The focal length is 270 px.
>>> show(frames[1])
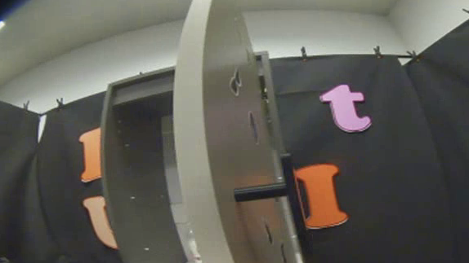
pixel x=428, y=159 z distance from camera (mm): 747
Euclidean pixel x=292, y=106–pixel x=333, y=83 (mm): 189
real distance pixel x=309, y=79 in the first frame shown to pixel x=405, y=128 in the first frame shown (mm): 422
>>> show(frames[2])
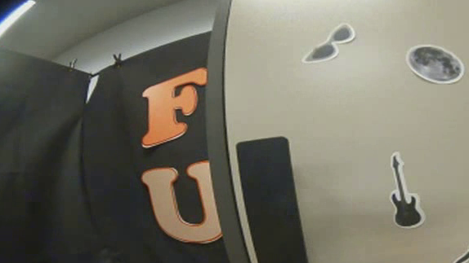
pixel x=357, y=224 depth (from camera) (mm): 130
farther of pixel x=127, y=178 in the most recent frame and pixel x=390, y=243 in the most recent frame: pixel x=127, y=178 in the most recent frame
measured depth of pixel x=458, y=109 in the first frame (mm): 671
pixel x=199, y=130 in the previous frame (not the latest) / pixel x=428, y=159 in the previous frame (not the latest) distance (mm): 953
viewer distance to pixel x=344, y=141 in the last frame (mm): 145
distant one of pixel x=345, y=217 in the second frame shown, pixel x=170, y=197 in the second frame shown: pixel x=170, y=197 in the second frame shown
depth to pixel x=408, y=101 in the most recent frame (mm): 135
